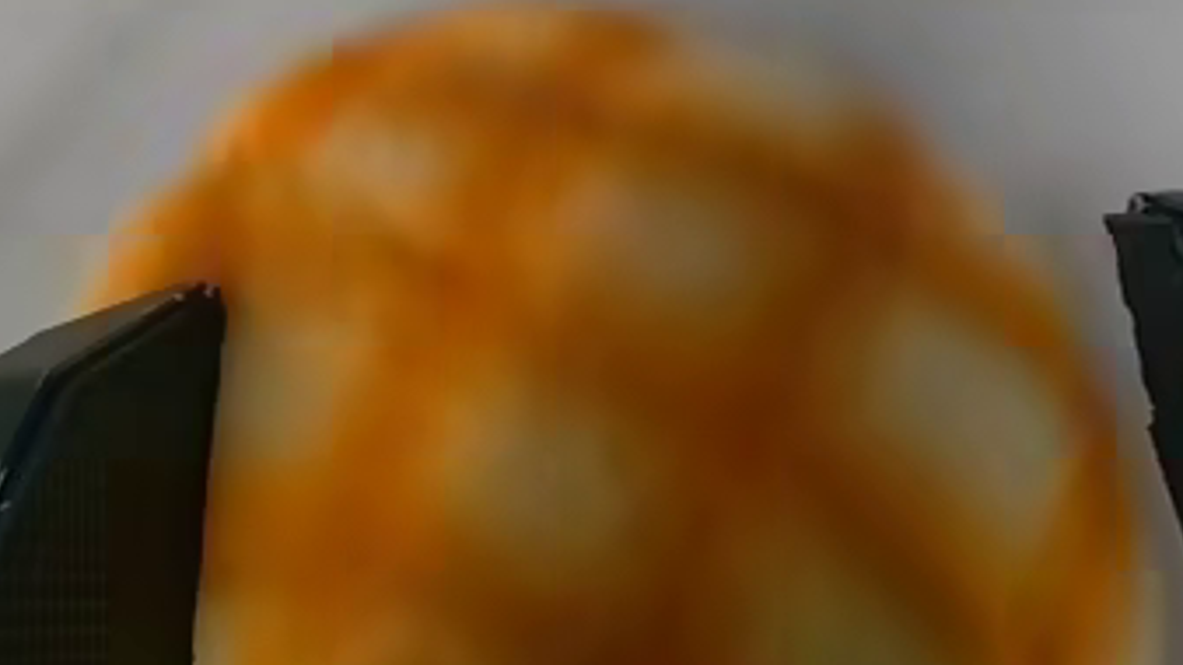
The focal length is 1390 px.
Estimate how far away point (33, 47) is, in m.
0.14
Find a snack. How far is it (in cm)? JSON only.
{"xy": [628, 456], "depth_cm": 8.4}
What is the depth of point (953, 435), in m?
0.09
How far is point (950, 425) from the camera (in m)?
0.09
